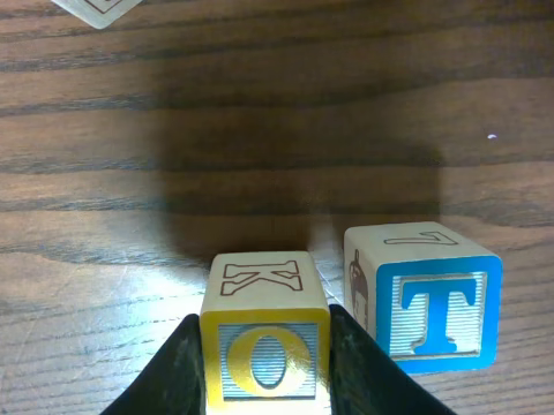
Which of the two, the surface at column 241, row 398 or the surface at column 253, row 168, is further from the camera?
The surface at column 253, row 168.
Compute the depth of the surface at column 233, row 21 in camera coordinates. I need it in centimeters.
10.2 centimeters.
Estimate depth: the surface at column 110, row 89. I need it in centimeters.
10.3 centimeters.
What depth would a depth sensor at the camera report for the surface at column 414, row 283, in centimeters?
9.1 centimeters.
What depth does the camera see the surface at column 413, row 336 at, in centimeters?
9.3 centimeters.
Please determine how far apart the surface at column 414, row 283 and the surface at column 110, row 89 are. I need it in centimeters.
9.6 centimeters.
